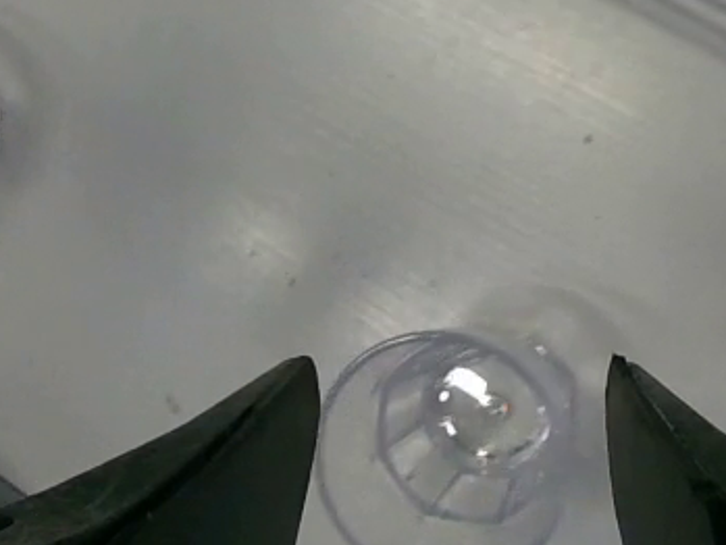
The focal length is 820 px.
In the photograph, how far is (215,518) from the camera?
100mm

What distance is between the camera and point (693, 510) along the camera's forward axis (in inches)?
3.13

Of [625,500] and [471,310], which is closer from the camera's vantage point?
[625,500]

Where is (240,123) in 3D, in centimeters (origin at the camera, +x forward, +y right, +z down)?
(37.6, -5.3, -6.6)

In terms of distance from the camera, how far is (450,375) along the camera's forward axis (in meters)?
0.347

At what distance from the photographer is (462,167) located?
1.116 feet

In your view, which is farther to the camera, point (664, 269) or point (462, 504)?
point (462, 504)

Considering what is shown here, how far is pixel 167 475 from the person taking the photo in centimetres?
9.6

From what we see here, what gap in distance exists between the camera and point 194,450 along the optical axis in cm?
10.3

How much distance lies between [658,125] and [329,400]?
0.183 meters

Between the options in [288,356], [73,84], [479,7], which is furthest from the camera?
[73,84]

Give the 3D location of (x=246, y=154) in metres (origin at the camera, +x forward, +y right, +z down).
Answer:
(0.375, -0.051, -0.052)

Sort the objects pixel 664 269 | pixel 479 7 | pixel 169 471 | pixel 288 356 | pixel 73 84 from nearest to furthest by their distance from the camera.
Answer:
pixel 169 471, pixel 664 269, pixel 479 7, pixel 288 356, pixel 73 84

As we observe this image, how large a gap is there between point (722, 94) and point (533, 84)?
2.96 inches

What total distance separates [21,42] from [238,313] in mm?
168

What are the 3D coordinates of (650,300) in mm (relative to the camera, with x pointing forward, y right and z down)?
(315, 115, 11)

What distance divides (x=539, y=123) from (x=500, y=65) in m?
0.029

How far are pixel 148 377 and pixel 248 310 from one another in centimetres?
6.1

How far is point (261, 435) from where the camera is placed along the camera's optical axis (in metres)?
0.118

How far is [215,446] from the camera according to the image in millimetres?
105

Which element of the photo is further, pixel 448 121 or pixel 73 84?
pixel 73 84

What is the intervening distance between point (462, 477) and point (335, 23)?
202mm

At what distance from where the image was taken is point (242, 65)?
14.72 inches
